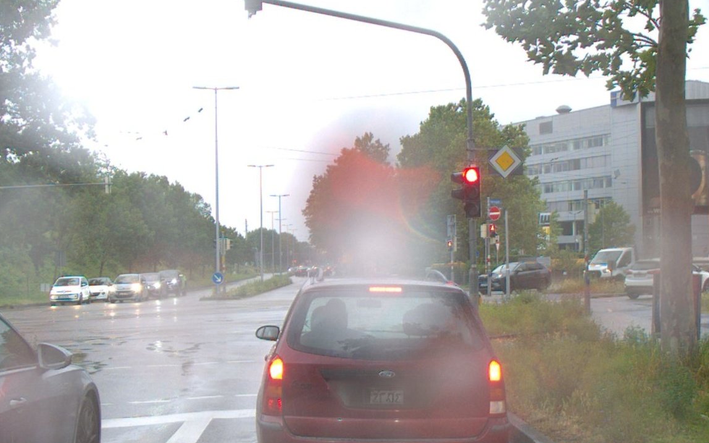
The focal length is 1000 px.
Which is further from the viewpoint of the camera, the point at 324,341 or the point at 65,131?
the point at 65,131

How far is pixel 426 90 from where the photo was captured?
55.1ft

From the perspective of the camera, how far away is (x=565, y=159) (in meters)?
7.28

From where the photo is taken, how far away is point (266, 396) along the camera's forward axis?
5981 millimetres

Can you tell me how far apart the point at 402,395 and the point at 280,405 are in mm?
754

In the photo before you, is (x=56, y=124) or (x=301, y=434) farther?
(x=56, y=124)

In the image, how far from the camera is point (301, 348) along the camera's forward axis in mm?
6117

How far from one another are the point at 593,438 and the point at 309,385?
124 inches

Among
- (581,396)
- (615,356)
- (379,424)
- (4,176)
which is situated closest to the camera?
(379,424)

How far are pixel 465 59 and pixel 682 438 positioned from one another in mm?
10419

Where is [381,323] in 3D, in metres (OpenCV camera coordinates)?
(0.16, 0.60, 6.10)

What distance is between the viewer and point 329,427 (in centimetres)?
601

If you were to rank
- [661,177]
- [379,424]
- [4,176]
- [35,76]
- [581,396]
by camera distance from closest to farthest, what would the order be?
[379,424], [661,177], [581,396], [4,176], [35,76]

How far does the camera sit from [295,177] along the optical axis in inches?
238

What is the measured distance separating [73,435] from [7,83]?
61568 millimetres

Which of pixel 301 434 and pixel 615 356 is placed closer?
pixel 301 434

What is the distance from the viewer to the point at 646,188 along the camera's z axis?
283 inches

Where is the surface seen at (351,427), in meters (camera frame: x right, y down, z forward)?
(-0.02, 1.20, 6.03)

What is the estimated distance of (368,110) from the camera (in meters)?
17.0

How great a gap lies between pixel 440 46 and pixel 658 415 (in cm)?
968

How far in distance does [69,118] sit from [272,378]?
211ft

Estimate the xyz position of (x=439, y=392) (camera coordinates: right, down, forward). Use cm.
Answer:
(52, 99, 604)

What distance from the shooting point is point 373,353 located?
605cm
